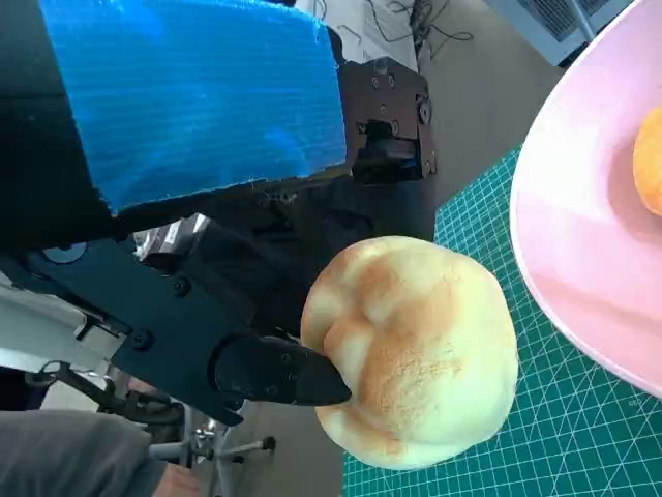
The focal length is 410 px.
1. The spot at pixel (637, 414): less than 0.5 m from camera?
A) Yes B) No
A)
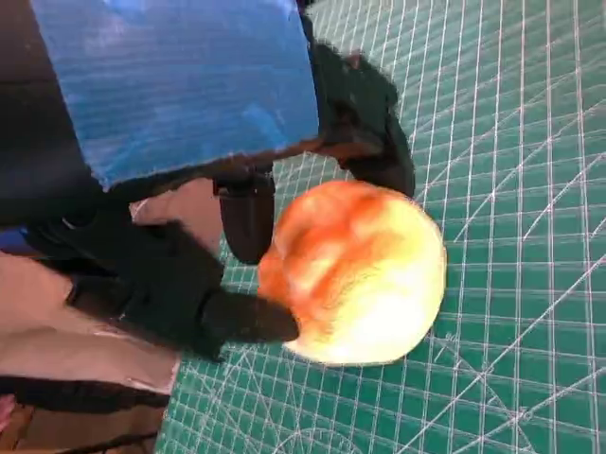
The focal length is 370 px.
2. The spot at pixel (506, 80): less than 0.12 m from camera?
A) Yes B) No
B)
